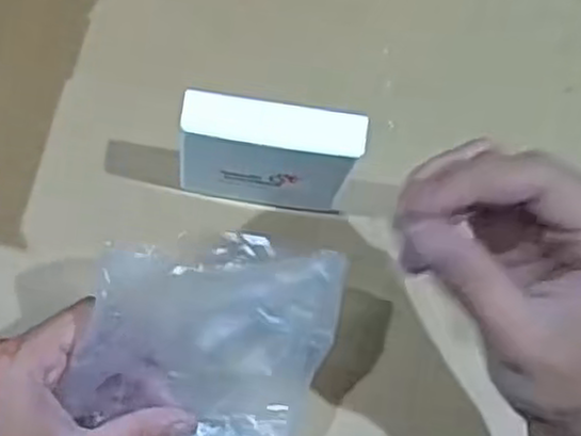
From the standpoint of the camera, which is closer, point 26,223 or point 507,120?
point 26,223

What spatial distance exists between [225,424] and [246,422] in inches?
0.42

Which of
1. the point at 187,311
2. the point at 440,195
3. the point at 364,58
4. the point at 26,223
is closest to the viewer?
the point at 440,195

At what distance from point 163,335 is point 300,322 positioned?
0.064 m

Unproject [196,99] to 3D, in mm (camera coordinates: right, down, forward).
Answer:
(-45, -55, 366)

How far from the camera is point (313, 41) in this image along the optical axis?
47.6 cm

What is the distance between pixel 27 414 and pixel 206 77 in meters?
0.229

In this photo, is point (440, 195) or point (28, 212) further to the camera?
point (28, 212)

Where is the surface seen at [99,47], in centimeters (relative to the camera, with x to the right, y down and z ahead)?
(-11.4, -10.2, 45.8)

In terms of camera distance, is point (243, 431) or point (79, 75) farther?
point (79, 75)

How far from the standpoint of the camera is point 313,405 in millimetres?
414

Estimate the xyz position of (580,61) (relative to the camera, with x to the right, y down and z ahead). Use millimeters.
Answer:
(170, -92, 513)

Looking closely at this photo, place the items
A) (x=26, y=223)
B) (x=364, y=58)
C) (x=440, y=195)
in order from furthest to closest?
(x=364, y=58) > (x=26, y=223) > (x=440, y=195)

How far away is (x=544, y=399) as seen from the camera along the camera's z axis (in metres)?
0.309

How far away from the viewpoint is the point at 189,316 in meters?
0.358

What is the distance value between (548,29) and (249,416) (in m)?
0.307

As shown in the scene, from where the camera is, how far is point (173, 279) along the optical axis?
14.06 inches

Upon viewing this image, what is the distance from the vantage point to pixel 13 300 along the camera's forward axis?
411 millimetres

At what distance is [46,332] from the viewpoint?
0.337 metres

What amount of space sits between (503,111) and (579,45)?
0.220 ft

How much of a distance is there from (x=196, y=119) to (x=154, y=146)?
91 millimetres

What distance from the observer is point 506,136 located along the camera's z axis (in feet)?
1.618

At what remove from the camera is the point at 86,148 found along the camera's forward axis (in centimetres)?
43.9
